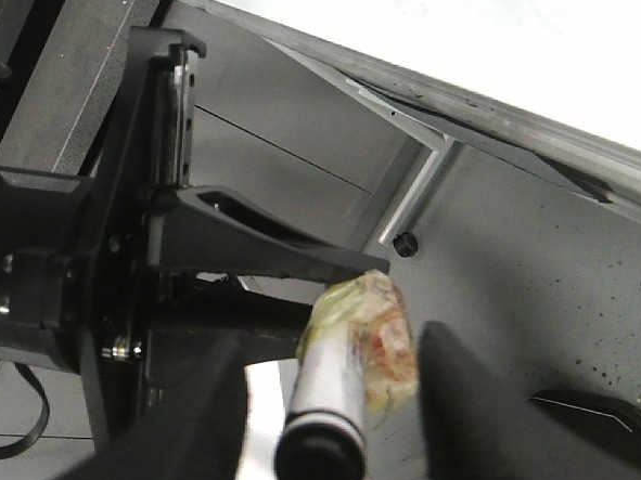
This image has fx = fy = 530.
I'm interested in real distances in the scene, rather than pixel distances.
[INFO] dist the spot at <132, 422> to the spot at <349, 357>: 119 millimetres
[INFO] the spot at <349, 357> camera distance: 101 millimetres
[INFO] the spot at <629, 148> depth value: 223 millimetres
